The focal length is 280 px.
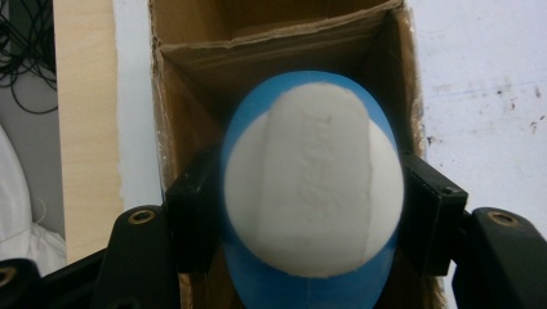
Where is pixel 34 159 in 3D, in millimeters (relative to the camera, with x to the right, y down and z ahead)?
(-925, 16, 1072)

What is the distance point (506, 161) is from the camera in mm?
248

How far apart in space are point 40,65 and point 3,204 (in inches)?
20.89

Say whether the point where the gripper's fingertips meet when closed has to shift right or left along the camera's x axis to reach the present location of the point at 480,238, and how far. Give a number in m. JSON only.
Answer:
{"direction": "right", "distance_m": 0.040}

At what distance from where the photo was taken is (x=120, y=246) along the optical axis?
0.205 feet

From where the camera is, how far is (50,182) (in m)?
1.056

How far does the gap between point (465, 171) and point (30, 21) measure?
1.405 metres

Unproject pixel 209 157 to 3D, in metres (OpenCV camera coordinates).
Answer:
(-0.022, 0.001, 0.095)

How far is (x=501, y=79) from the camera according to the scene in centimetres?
25.4

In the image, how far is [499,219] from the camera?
71 millimetres

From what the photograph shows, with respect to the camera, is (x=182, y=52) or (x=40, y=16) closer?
(x=182, y=52)

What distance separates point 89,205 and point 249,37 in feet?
0.960

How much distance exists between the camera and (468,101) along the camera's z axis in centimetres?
25.5

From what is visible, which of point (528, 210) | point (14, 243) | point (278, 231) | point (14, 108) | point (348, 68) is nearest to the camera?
point (278, 231)

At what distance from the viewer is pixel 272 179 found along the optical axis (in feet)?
0.222

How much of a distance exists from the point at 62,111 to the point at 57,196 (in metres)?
0.949

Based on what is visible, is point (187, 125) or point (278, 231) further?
point (187, 125)

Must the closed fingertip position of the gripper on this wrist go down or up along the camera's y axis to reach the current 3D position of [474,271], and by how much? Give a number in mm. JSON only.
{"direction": "down", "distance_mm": 21}

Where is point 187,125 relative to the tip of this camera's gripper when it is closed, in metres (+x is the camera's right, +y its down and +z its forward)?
(-0.050, -0.021, 0.018)

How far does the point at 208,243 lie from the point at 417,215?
6.2 cm

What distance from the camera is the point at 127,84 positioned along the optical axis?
0.301 meters

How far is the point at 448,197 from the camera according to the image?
73 millimetres

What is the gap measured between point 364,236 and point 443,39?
0.272 m

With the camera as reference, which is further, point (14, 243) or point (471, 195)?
point (14, 243)

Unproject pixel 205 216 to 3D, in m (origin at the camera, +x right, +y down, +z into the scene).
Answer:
(-0.019, 0.018, 0.080)

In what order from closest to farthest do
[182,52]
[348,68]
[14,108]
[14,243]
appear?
[182,52] → [348,68] → [14,243] → [14,108]

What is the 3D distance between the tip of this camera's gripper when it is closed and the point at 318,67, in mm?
60
